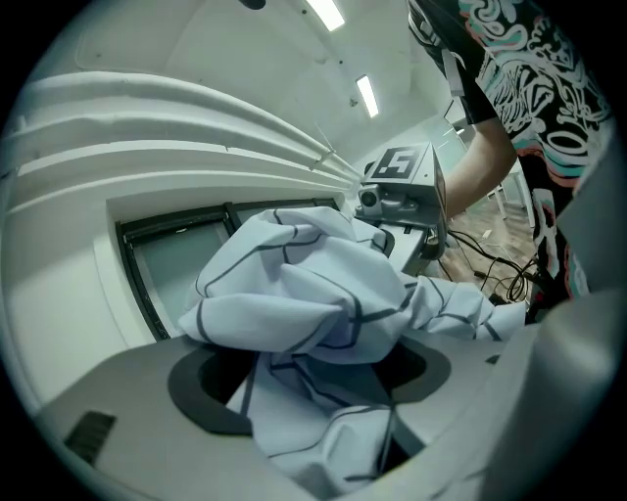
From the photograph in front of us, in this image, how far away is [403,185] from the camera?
126 millimetres

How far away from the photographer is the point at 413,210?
12.6 cm

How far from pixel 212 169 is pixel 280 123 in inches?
24.49

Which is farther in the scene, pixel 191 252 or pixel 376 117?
pixel 376 117

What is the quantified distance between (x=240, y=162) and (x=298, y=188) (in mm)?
831

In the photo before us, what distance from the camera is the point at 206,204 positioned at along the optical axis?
103.5 cm

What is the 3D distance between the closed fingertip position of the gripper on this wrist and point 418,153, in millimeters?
185

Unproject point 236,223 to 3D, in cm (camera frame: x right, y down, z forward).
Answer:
(-66.0, -20.8, 122.0)

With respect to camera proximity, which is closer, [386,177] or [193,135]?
[386,177]

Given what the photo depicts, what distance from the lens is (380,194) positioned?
150 millimetres

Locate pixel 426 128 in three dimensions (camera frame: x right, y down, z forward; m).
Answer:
(2.400, -2.470, 2.094)

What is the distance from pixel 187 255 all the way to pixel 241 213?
66.5cm

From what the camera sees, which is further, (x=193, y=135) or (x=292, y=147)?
(x=292, y=147)

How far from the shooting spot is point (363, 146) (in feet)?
9.687

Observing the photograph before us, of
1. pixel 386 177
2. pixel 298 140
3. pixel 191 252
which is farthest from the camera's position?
pixel 298 140

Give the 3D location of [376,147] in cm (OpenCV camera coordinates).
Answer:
(148.8, -227.5, 282.2)

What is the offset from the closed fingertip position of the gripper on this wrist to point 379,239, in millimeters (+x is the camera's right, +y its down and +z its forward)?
(49, -60, 5)

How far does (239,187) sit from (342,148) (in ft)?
10.440

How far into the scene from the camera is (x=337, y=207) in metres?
3.354

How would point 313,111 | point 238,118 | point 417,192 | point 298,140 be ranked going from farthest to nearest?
point 313,111
point 298,140
point 238,118
point 417,192

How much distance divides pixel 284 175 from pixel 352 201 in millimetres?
2172

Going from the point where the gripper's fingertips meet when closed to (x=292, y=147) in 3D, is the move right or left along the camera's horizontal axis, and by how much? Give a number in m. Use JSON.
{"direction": "left", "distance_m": 0.195}

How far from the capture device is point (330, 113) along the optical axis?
2282 millimetres

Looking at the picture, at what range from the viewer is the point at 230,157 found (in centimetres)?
97.0

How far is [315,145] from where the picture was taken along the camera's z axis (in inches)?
54.57

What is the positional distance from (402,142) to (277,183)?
2.984m
